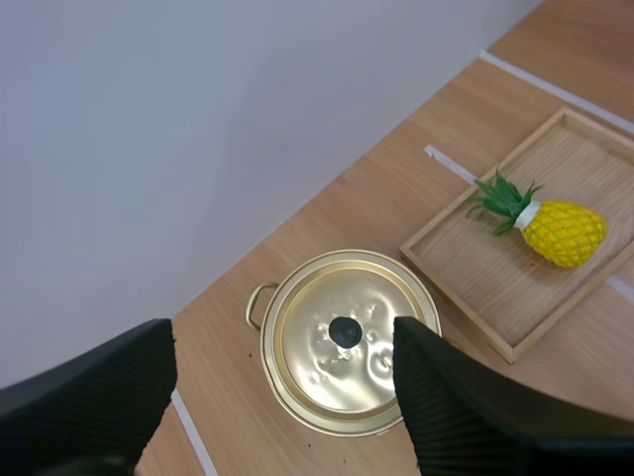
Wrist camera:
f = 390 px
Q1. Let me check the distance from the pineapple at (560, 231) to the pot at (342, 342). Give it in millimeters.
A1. approx. 226 mm

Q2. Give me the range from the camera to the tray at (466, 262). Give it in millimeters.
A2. approx. 424 mm

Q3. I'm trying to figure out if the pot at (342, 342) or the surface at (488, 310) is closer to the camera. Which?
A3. the pot at (342, 342)

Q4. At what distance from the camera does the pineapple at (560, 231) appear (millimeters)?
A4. approx. 355 mm

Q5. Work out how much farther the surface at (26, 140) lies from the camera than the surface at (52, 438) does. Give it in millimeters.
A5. approx. 200 mm

